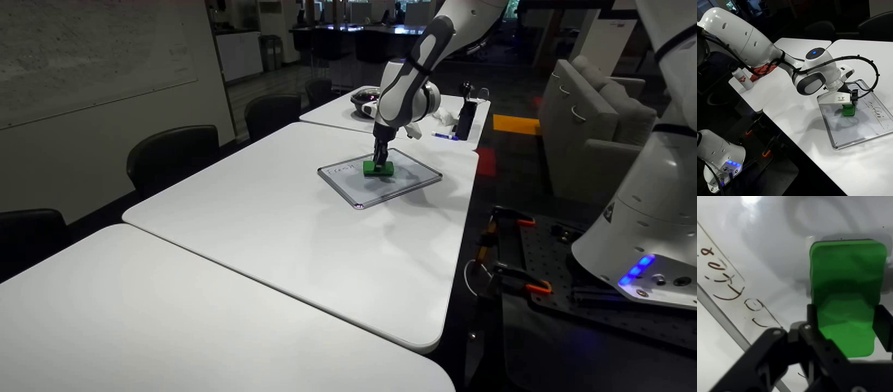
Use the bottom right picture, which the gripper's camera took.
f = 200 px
the spot at (788, 269) camera depth: 7.4 inches
depth to the spot at (821, 215): 6.3 inches
lens-to-spot at (716, 363) distance: 10.7 inches
